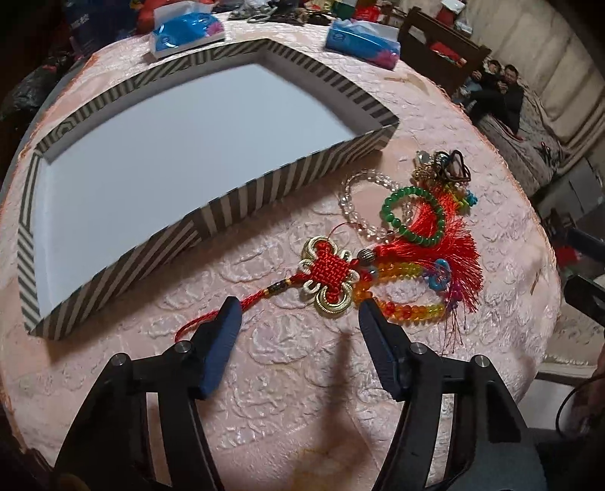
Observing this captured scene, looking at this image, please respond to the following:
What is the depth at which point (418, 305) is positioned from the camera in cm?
14.6

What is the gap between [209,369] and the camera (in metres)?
0.072

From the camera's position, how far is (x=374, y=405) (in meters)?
0.117

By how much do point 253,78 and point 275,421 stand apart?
1.071 ft

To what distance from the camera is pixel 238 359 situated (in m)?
0.118

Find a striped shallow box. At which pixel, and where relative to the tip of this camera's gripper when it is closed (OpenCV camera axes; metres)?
(242, 204), offset (-0.033, -0.060, 0.001)

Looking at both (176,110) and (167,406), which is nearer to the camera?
(167,406)

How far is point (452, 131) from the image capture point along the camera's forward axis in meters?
0.258

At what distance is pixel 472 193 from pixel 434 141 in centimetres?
8.7

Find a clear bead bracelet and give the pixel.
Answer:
(357, 204)

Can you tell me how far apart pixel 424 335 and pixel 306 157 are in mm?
142

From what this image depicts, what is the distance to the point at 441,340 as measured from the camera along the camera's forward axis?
13.9 centimetres

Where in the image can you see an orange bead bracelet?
[405,302]

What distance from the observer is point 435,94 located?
305mm

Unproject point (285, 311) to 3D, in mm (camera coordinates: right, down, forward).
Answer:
(-8, 38, 133)

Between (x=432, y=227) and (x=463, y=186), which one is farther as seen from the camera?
(x=463, y=186)

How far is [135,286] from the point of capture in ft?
0.400

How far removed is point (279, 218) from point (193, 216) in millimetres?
63

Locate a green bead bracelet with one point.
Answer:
(412, 215)

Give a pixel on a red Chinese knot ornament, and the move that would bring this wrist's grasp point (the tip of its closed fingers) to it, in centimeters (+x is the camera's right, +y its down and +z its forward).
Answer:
(330, 273), offset (1.9, -1.9, 1.0)

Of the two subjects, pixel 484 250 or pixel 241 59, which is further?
pixel 241 59

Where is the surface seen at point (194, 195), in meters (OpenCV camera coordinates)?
(-0.074, -0.037, 0.151)
